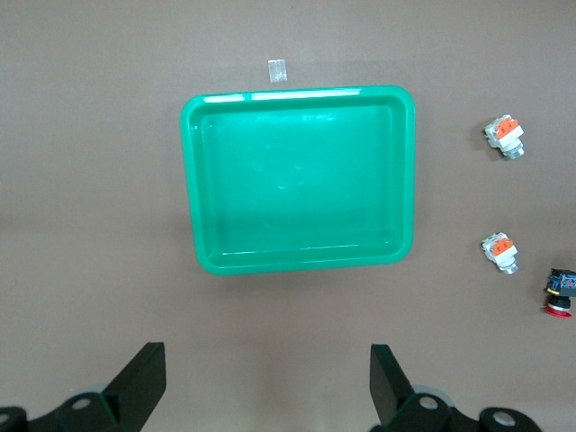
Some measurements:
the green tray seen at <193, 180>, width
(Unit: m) roughly 0.328 m
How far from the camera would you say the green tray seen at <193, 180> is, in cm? Maybe 49.5 cm.
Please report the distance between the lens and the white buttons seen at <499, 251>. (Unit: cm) Estimated at 54.8 cm.
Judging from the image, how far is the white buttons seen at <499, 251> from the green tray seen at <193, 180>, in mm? They're about 483 mm apart.
